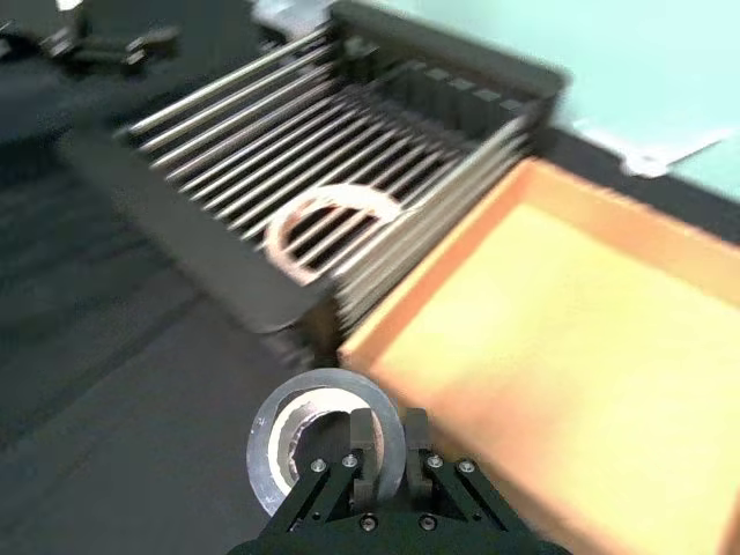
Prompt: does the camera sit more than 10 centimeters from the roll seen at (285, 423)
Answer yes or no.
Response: yes

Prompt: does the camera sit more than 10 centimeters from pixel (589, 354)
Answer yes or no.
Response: yes

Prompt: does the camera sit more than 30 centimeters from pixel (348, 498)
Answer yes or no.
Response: no

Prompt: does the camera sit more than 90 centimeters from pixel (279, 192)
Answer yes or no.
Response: no

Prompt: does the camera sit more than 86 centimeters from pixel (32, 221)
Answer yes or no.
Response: no

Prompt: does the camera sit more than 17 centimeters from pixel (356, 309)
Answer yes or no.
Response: yes

